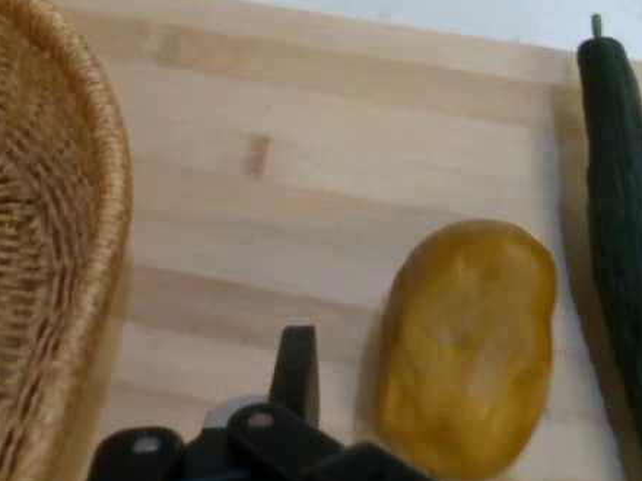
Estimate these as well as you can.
> Could you tell me how far apart point (493, 155) and point (530, 340) really are?
My estimate is 0.109 m.
> Could you tell me how far apart point (546, 343) and point (248, 244) really are?
My estimate is 0.128 m.
> Could you tell me how far apart point (8, 37) and point (391, 341) really are?
My estimate is 0.193 m.
> Figure out whether point (530, 340) or point (550, 229) is nearer the camera.
Should be point (530, 340).
> What's the depth to point (493, 155)?
Point (493, 155) sits about 0.372 m away.
> Depth estimate for point (546, 343), please.
Looks like 0.292 m.
> distance from camera to point (248, 244)?
Roughly 0.360 m from the viewpoint.
> Which lies at a shorter distance from the camera: point (8, 37) or point (391, 341)?
Point (391, 341) is the nearer one.
